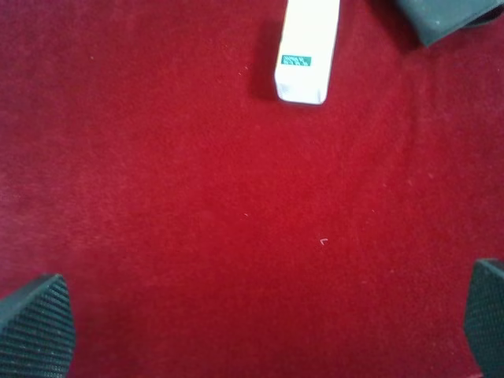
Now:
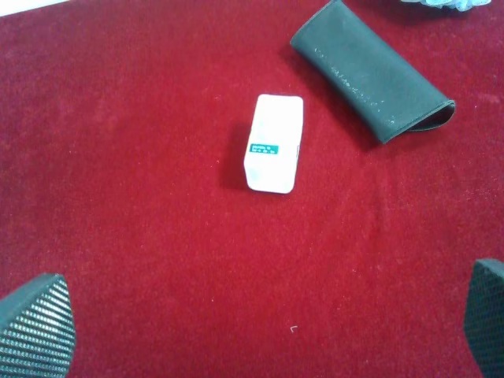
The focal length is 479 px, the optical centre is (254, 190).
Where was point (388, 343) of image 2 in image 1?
[414, 255]
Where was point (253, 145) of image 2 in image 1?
[284, 56]
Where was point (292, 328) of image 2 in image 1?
[322, 241]
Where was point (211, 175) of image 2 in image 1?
[239, 83]
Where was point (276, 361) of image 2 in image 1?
[307, 270]
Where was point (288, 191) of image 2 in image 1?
[320, 102]
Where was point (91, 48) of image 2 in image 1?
out of view
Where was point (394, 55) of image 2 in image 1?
out of view
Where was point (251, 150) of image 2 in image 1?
[283, 62]
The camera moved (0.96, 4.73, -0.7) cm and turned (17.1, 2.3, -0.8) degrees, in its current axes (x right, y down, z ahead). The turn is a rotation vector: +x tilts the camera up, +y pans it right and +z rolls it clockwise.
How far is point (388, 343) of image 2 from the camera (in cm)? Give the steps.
Match in image 1: (414, 255)
Lens distortion: small
Without the rotation = (414, 255) rotated by (-17.1, -2.3, 0.8) degrees = (404, 412)
Shift in y = 412 - 343 = 69 px
Pixels from centre = 412 - 190 = 222 px
Depth = (focal length * move down - pixels from centre * move ahead) / shift = (479 * 4.73 - 222 * (-0.7)) / 69 = (2265.67 - (-155.4)) / 69 = 2421.07 / 69 = 35.1 cm
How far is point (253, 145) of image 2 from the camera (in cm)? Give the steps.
Match in image 1: (284, 56)
Lens distortion: small
Without the rotation = (284, 56) rotated by (-17.1, -2.3, 0.8) degrees = (265, 203)
Shift in y = 203 - 145 = 58 px
Pixels from centre = 203 - 190 = 13 px
Depth = (focal length * move down - pixels from centre * move ahead) / shift = (479 * 4.73 - 13 * (-0.7)) / 58 = (2265.67 - (-9.1)) / 58 = 2274.77 / 58 = 39.2 cm
